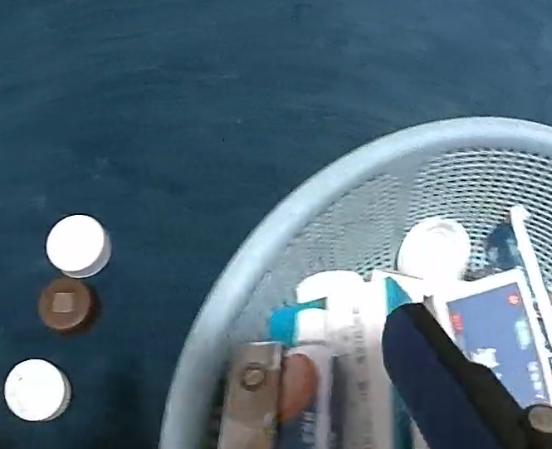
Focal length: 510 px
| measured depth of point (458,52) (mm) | 295 |
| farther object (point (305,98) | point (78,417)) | point (305,98) |
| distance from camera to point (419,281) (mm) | 215 |
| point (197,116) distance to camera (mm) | 268 |
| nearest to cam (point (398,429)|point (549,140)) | point (398,429) |
